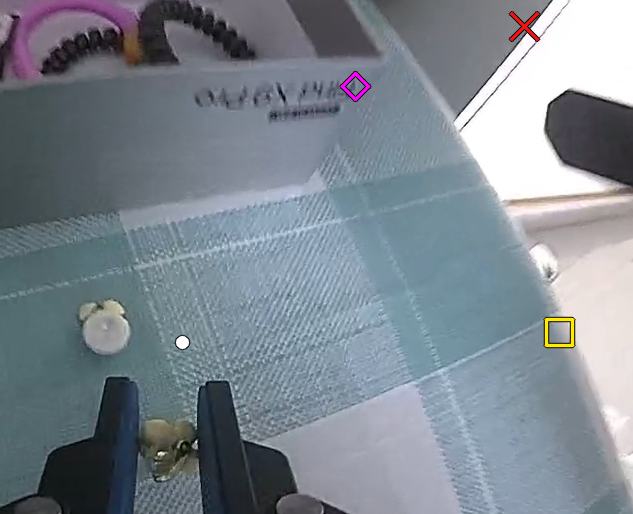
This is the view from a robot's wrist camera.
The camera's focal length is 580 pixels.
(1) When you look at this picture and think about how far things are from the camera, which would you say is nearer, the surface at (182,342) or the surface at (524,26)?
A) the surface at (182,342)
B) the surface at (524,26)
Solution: A) the surface at (182,342)
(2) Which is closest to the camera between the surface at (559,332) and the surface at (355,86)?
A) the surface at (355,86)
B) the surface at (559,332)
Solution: A) the surface at (355,86)
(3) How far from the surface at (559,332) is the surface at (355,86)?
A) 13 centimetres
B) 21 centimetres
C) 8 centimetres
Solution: A) 13 centimetres
